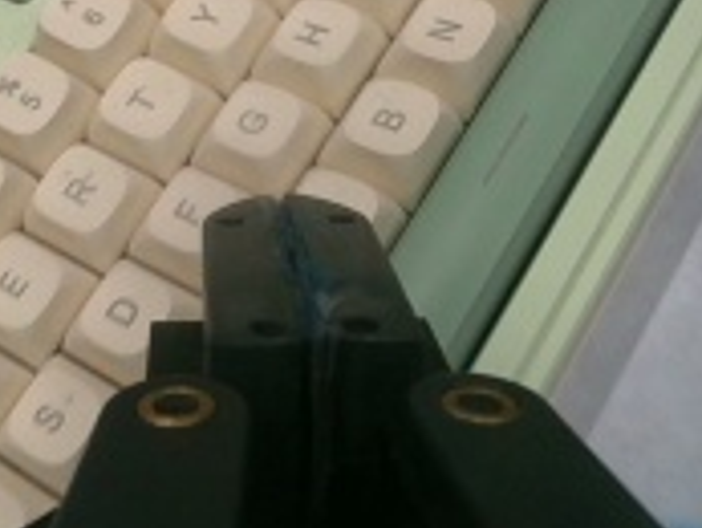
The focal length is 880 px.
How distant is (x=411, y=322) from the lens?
0.289ft

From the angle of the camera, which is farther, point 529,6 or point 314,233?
point 529,6

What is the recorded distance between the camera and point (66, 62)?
15.0 cm

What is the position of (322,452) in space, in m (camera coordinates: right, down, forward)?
(-0.003, 0.019, 0.085)

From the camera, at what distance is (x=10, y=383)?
5.07 inches

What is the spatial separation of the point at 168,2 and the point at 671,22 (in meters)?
0.085

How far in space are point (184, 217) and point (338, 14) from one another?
0.144ft

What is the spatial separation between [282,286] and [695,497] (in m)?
0.084

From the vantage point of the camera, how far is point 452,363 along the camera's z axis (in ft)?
0.423

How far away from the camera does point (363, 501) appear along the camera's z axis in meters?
0.087

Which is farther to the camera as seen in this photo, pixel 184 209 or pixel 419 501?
pixel 184 209

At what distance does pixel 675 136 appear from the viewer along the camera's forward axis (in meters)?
0.147

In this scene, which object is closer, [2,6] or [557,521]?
[557,521]

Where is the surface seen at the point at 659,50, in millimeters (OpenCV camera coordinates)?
(49, -34, 151)

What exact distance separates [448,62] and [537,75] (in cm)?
1.4

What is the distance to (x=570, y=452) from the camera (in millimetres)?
73

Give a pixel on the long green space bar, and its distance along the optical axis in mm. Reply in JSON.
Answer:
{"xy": [557, 71], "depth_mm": 144}

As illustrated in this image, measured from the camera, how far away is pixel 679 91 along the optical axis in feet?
0.490
